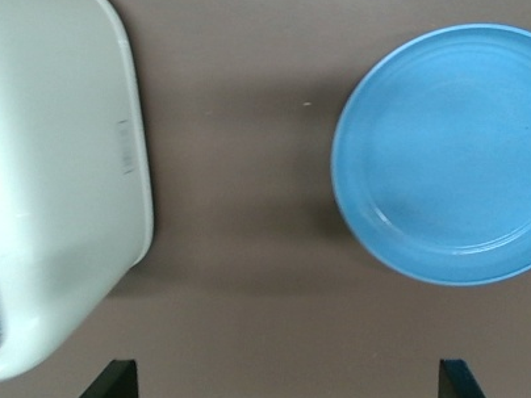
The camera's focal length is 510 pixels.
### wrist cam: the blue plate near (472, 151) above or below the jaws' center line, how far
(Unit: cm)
Up 6.2 cm

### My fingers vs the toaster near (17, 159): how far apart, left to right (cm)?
Left 14.2 cm

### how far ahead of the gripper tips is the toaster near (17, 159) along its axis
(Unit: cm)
9.3 cm

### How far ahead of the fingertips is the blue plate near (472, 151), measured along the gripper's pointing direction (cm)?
23.0 cm

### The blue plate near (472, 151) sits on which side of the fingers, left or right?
Right

